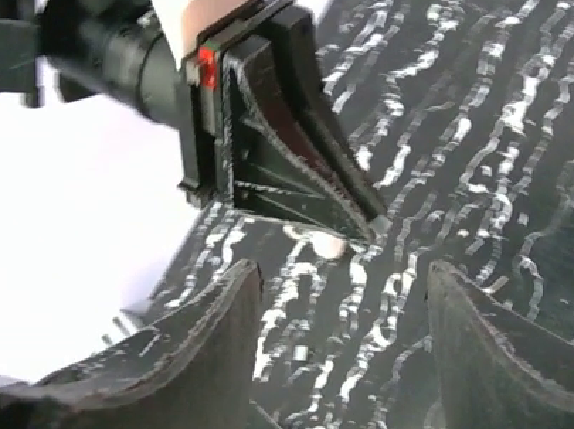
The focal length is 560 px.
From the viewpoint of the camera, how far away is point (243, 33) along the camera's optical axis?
0.812ft

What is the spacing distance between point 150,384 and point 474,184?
50.3 cm

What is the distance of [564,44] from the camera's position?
0.53 meters

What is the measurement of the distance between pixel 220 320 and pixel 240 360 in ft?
0.07

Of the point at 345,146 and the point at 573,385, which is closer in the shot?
the point at 573,385

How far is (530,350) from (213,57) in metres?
0.20

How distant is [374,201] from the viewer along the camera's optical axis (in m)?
0.30

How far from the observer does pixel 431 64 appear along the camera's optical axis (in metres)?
0.64

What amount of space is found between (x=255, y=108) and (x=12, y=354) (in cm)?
69.2

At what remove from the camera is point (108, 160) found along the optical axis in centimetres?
78.0

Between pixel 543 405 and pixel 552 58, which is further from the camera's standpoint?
pixel 552 58

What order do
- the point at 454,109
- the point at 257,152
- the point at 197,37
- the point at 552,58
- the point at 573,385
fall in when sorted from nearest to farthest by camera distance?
the point at 573,385 → the point at 197,37 → the point at 257,152 → the point at 552,58 → the point at 454,109

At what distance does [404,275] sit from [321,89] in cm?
30.5

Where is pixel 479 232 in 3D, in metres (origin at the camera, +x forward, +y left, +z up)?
(0.506, -0.181, -0.017)

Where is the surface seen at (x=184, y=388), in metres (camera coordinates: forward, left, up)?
(0.082, 0.014, -0.025)

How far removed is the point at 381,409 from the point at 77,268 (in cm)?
49.4

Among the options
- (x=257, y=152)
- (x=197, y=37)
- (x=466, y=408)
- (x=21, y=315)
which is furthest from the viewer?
(x=21, y=315)

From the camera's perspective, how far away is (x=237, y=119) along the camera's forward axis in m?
0.26

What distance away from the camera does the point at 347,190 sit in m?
0.29

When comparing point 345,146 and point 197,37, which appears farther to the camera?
point 345,146

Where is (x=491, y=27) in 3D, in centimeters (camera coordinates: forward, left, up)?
(60.2, -23.1, 21.3)

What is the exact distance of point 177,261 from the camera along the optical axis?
32.07 inches

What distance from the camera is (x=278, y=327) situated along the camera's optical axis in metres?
0.63
